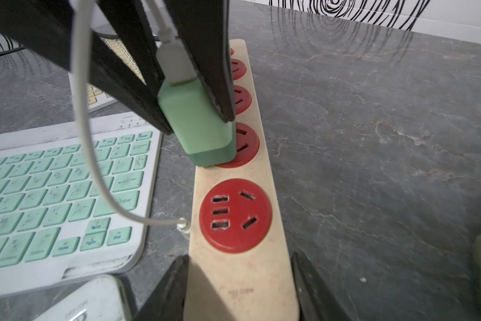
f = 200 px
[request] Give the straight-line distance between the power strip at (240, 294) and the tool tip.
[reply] Around 16 millimetres
